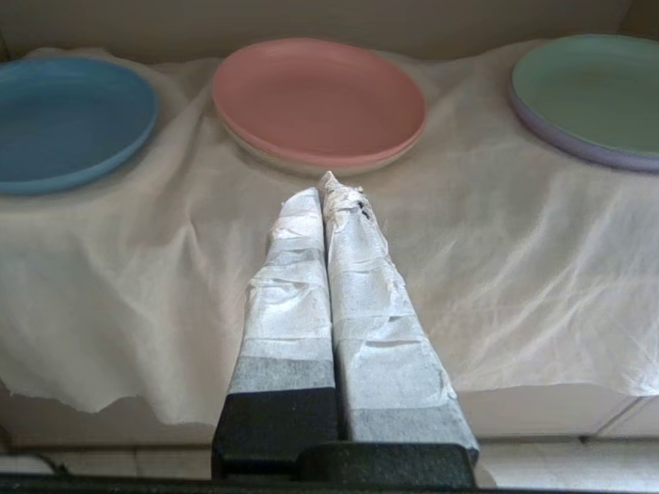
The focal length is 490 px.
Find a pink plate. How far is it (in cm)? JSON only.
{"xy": [320, 99], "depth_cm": 46.3}
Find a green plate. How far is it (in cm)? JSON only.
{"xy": [629, 94], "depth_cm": 47.6}
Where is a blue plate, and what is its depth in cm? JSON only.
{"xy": [34, 121], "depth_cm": 43.8}
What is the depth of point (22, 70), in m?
0.47
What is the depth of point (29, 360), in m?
0.44
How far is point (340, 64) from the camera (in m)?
0.49
